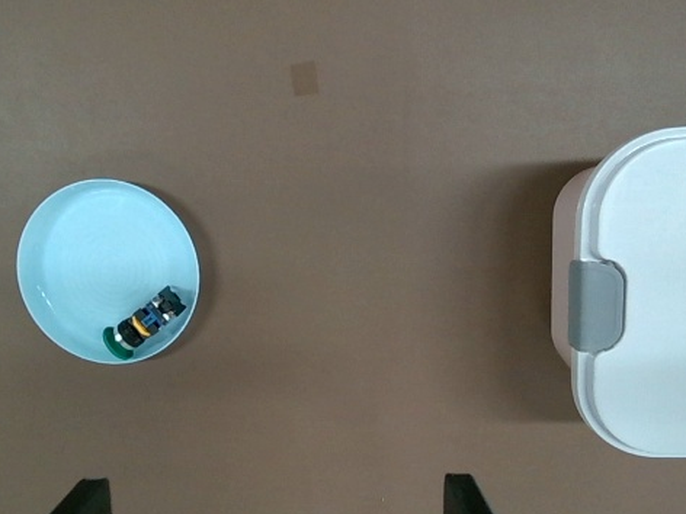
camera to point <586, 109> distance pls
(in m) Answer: 0.526m
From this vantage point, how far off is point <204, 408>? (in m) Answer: 0.576m
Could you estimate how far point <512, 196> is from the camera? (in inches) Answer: 21.2in
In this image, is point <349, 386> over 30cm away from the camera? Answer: yep
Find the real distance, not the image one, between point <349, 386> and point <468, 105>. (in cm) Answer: 29.5cm
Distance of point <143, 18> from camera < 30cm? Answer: nope
